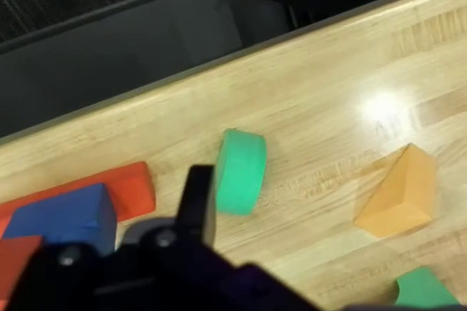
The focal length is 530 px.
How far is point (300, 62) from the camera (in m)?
0.489
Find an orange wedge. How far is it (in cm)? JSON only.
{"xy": [405, 196], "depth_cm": 49.5}
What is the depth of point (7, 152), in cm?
45.9
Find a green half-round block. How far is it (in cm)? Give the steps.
Pixel: (242, 174)
Endpoints: (234, 214), (246, 132)
Size in the image = sqrt((246 - 234)^2 + (214 - 132)^2) = 83 px
Real size: about 7.7 cm
Distance from the camera = focal length * real size / size in the image = 530 * 7.7 / 83 = 49.2 cm
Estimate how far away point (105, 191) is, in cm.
44.8
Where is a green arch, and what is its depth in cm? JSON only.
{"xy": [423, 288], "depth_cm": 55.0}
